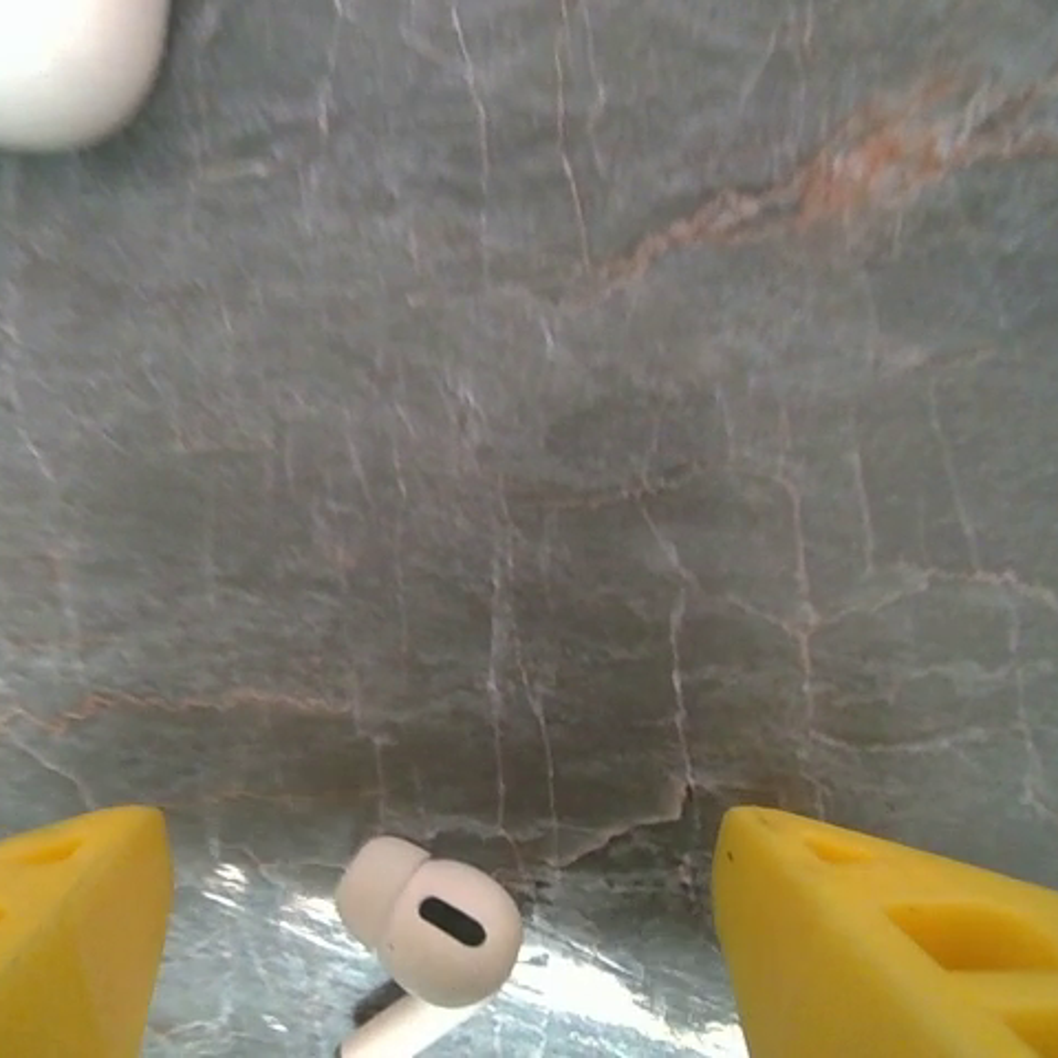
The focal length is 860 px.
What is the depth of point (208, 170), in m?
0.107
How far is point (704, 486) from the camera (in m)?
0.099
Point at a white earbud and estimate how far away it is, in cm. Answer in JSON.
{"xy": [437, 920], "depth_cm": 9.5}
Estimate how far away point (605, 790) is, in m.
0.103
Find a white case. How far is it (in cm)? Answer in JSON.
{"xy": [20, 76], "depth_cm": 9.4}
